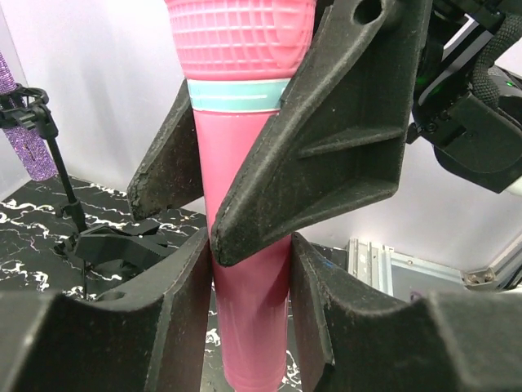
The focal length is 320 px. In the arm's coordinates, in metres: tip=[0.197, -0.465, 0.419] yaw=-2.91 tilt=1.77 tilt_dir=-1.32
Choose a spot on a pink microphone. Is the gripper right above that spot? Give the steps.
Pink microphone: at (241, 49)
Going straight down, the gripper lands at: (250, 237)
Gap right in the picture ≈ -0.012 m
Gap up in the picture ≈ -0.008 m (measured in the arm's xy plane; from this camera angle, the point appears above the landing spot)
Picture right, in the arm's axes = (cos(yaw), sin(yaw)) = (cos(-2.91), sin(-2.91)) = (-0.973, -0.230)
Picture up, in the arm's axes = (-sin(yaw), cos(yaw)) = (0.230, -0.973)
Move = gap right * picture right + gap up * picture up = -0.012 * (-0.973, -0.230) + (-0.008) * (0.230, -0.973) = (0.010, 0.011) m
New position = tip + move = (0.197, -0.465) + (0.010, 0.011) = (0.207, -0.454) m
Length of the move = sqrt(0.010^2 + 0.011^2) = 0.015 m
Lined up (within 0.02 m)? 0.015 < 0.02, so yes
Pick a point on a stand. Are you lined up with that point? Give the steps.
Stand: at (91, 247)
Going straight down, the gripper lands at: (250, 237)
Gap right in the picture ≈ -0.126 m
Gap up in the picture ≈ 0.082 m (measured in the arm's xy plane; from this camera angle, the point appears below the landing spot)
Picture right, in the arm's axes = (cos(yaw), sin(yaw)) = (cos(-2.91), sin(-2.91)) = (-0.973, -0.230)
Picture up, in the arm's axes = (-sin(yaw), cos(yaw)) = (0.230, -0.973)
Move = gap right * picture right + gap up * picture up = -0.126 * (-0.973, -0.230) + 0.082 * (0.230, -0.973) = (0.141, -0.051) m
New position = tip + move = (0.197, -0.465) + (0.141, -0.051) = (0.338, -0.516) m
Length of the move = sqrt(0.141^2 + (-0.051)^2) = 0.150 m
Lined up (within 0.02 m)? 0.150 >= 0.02, so no
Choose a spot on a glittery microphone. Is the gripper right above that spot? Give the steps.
Glittery microphone: at (29, 147)
Going straight down, the gripper lands at: (250, 237)
Gap right in the picture ≈ -0.297 m
Gap up in the picture ≈ 0.285 m
Picture right, in the arm's axes = (cos(yaw), sin(yaw)) = (cos(-2.91), sin(-2.91)) = (-0.973, -0.230)
Picture up, in the arm's axes = (-sin(yaw), cos(yaw)) = (0.230, -0.973)
Move = gap right * picture right + gap up * picture up = -0.297 * (-0.973, -0.230) + 0.285 * (0.230, -0.973) = (0.355, -0.209) m
New position = tip + move = (0.197, -0.465) + (0.355, -0.209) = (0.552, -0.674) m
Length of the move = sqrt(0.355^2 + (-0.209)^2) = 0.412 m
Lined up (within 0.02 m)? 0.412 >= 0.02, so no
